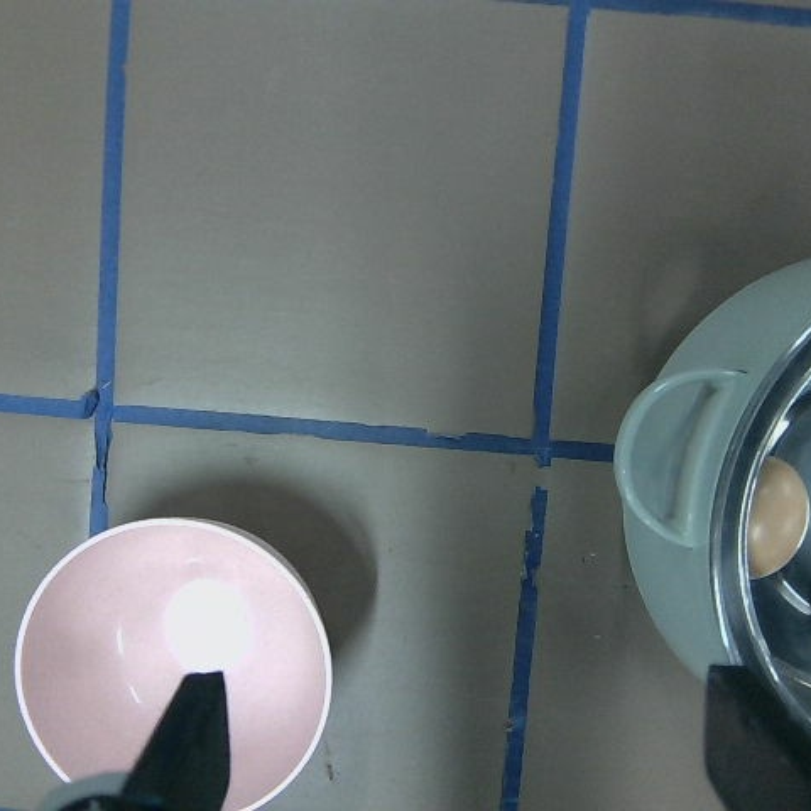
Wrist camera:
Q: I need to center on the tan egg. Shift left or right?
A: right
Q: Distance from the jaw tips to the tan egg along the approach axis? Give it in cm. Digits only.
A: 19.0
